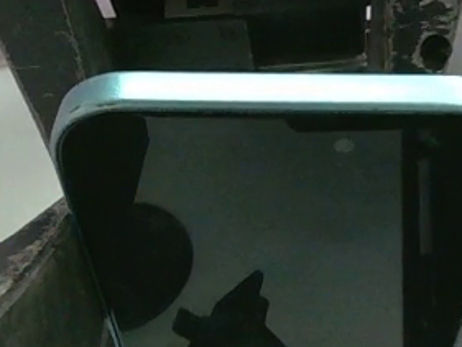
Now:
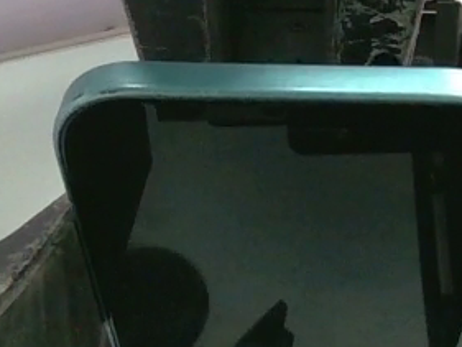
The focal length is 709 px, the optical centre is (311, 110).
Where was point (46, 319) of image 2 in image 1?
on the gripper
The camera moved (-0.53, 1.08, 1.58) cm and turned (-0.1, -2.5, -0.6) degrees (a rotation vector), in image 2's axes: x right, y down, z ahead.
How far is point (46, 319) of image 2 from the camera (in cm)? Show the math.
Match in image 1: it moves with the camera, so can't triangulate
Estimated depth ≈ 8.8 cm
